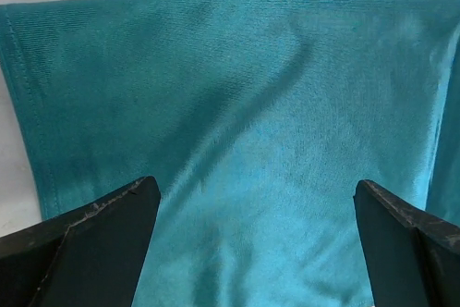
**Project the fingertip-to-cloth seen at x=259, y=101 vector onto the approach axis: how long is it (m)?**
0.062

